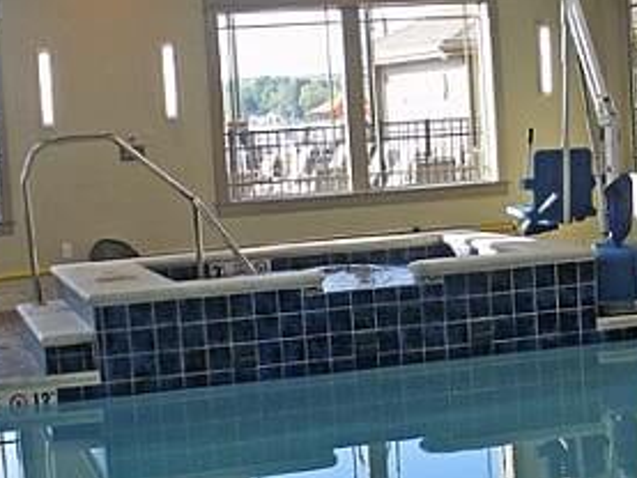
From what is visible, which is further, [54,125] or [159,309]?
[54,125]

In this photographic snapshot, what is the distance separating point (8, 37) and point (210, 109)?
1.42 metres

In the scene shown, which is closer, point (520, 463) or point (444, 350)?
point (520, 463)

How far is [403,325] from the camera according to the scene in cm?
781

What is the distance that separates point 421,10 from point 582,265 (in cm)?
365

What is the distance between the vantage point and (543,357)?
26.1 feet

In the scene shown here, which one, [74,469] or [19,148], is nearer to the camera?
[74,469]

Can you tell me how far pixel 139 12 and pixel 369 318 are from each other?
3681 mm

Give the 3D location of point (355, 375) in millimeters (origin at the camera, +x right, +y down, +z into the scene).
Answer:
(181, 672, 7676)

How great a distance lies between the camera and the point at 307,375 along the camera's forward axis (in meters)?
7.69

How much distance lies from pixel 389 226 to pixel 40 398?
4.29m

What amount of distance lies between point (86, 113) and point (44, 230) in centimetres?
83

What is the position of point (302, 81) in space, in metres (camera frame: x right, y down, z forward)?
(-0.11, -1.12, 11.13)

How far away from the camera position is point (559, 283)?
808cm

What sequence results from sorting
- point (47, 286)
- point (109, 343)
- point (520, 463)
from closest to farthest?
point (520, 463)
point (109, 343)
point (47, 286)

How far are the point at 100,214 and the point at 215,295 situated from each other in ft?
10.6

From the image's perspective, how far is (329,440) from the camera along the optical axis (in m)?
6.49

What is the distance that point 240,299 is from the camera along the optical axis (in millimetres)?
7581

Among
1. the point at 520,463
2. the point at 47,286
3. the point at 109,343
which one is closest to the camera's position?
the point at 520,463

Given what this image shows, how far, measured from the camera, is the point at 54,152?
10455 millimetres

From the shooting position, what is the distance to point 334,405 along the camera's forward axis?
23.3 ft

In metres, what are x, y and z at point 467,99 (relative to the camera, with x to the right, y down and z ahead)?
(1.10, -1.02, 11.45)

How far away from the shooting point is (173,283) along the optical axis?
7509 mm
